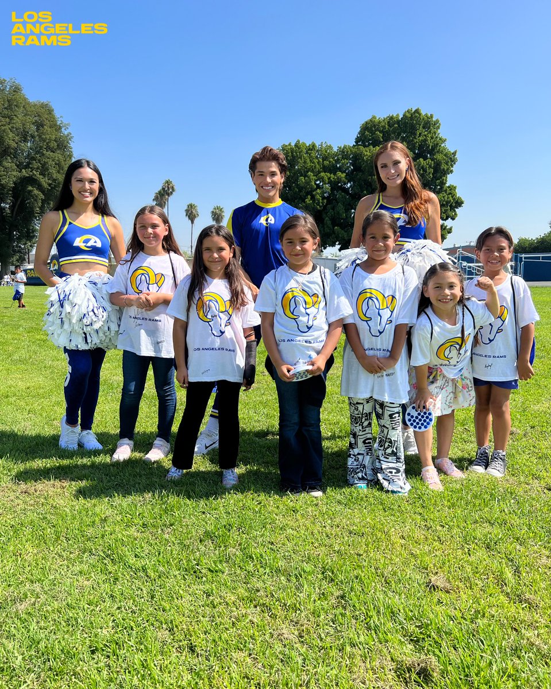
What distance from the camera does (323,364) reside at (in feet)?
10.5

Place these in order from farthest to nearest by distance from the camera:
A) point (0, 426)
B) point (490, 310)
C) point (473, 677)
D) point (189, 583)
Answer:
1. point (0, 426)
2. point (490, 310)
3. point (189, 583)
4. point (473, 677)

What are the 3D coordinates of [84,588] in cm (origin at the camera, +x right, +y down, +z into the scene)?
(-87, 111, 227)

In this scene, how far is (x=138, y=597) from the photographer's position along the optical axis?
221 centimetres

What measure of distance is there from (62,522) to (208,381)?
121cm

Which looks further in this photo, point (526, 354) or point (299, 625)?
point (526, 354)

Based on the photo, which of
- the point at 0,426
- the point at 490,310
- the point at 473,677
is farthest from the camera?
the point at 0,426

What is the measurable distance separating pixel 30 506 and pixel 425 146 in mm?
34857

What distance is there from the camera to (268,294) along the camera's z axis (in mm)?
3273

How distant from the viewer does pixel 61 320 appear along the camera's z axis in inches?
156

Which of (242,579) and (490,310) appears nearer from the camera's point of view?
(242,579)

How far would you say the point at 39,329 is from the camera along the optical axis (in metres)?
11.8

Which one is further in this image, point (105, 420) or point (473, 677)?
point (105, 420)

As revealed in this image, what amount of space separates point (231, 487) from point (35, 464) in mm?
1573

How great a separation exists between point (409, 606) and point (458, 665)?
1.04 ft

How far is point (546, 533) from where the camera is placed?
2750 millimetres

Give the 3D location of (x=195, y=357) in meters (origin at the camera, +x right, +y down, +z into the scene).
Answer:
(-0.55, 0.09, 3.41)

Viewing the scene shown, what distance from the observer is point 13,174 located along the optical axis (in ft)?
123

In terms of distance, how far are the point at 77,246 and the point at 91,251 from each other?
11 cm

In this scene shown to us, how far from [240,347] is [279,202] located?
50.8 inches

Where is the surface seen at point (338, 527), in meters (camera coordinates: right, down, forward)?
(0.36, 1.04, 2.83)

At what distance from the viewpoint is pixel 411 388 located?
12.0ft

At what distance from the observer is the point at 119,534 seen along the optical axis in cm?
273
